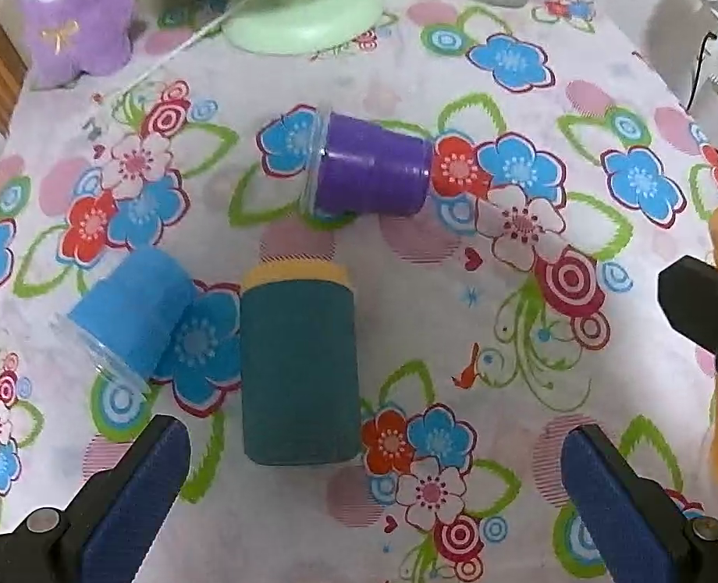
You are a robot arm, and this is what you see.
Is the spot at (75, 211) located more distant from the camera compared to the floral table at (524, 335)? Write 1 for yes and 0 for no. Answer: 1
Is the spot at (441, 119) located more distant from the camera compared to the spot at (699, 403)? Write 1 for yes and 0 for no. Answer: 1
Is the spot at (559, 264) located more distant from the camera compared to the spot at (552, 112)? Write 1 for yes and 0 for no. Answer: 0
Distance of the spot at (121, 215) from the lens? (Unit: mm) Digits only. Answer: 357
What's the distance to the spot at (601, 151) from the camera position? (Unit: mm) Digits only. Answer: 367
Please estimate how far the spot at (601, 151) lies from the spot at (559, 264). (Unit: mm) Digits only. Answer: 129
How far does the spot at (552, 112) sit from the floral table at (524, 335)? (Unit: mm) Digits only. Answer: 218
